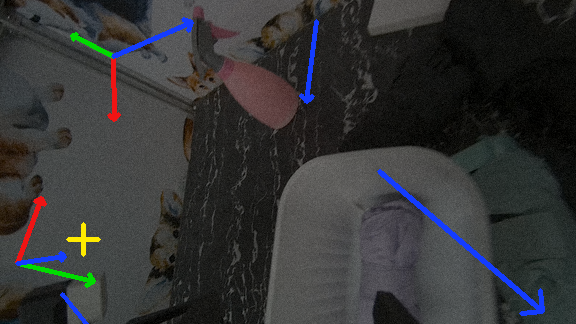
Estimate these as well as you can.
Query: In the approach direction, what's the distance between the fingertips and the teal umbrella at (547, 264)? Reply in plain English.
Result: I'd say 6.6 cm.
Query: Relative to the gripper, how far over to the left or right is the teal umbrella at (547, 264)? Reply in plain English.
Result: That's 17.8 cm right.
